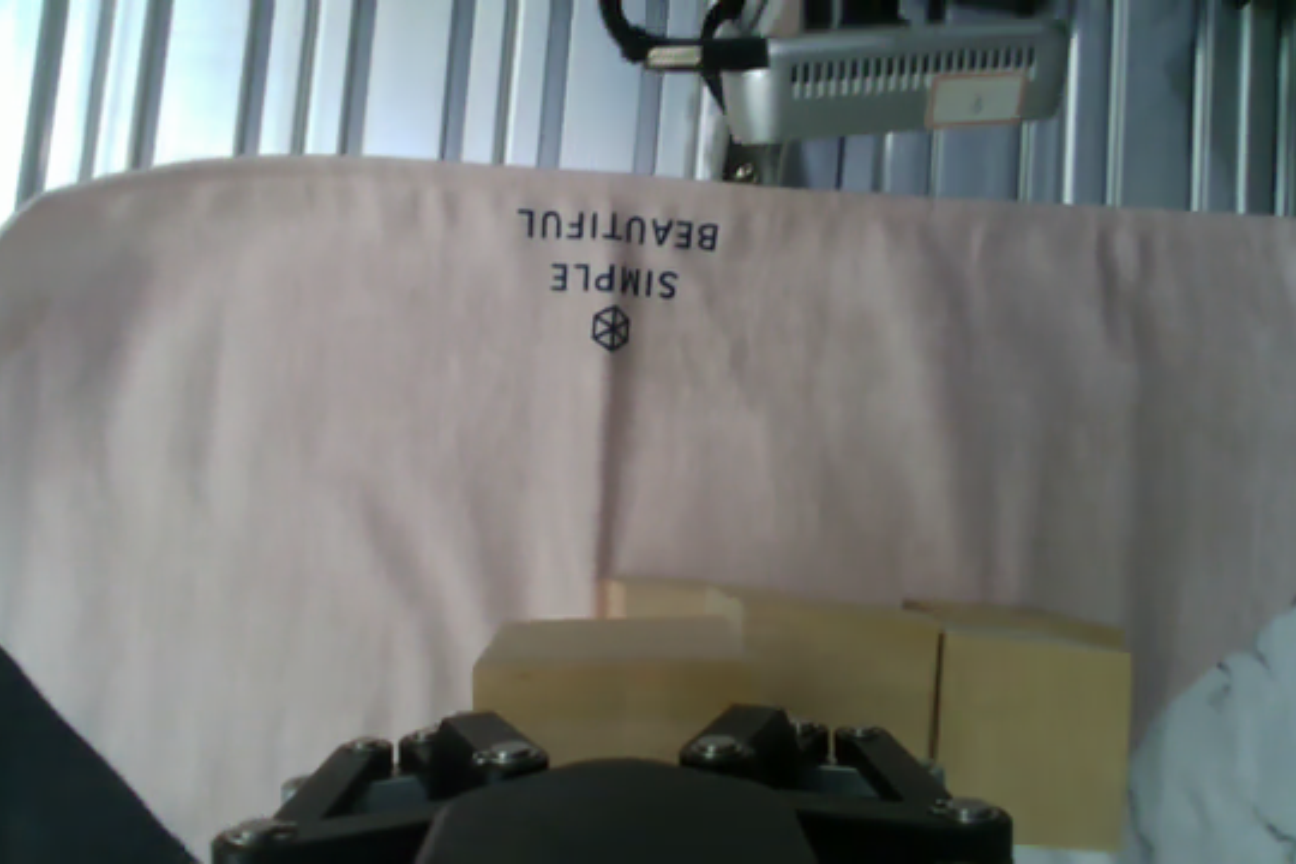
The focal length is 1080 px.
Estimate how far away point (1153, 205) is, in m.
0.474
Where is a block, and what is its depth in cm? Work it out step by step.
Position in the image: (1035, 697)
Edges: (937, 724), (1129, 732)
Size in the image = √((1129 − 937)² + (732 − 724)²) = 192 px
Real size ≈ 5.9 cm
Depth = focal length × real size ÷ size in the image = 1080 × 5.9 ÷ 192 = 33.2 cm
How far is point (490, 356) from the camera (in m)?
0.437
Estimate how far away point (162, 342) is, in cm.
42.5
